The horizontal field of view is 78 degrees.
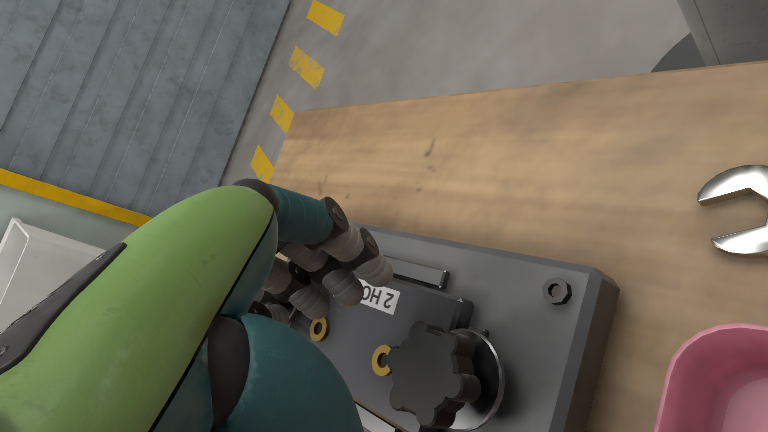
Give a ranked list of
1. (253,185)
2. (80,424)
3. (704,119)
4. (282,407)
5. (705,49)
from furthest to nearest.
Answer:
(705,49) > (704,119) > (253,185) > (282,407) > (80,424)

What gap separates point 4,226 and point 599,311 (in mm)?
2384

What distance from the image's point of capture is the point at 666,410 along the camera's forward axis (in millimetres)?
163

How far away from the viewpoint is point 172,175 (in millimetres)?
2558

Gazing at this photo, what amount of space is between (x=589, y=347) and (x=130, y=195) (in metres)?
2.62

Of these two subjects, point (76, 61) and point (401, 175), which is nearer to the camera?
point (401, 175)

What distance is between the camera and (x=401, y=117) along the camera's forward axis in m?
0.38

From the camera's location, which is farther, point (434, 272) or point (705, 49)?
point (705, 49)

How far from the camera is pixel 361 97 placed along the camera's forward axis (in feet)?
6.72

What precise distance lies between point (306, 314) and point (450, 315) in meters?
0.07

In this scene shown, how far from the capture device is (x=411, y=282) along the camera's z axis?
0.28 m

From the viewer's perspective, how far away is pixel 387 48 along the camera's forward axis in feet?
6.68

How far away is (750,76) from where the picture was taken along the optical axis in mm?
218

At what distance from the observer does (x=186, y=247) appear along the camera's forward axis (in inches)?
3.98

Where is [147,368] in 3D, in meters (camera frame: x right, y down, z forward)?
(-0.038, 0.024, 0.077)

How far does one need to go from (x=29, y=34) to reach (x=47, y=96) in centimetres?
26.5

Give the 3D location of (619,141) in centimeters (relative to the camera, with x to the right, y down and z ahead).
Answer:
(12.3, -3.9, 25.1)

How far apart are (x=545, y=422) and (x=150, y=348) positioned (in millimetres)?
174

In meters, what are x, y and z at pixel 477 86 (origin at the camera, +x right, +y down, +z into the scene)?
(0.310, -0.430, 1.590)

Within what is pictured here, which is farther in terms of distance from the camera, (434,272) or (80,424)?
(434,272)

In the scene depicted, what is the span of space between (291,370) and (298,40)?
9.220ft

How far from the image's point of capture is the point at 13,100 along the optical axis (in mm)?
2083

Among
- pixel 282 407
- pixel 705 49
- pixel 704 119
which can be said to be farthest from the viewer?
pixel 705 49
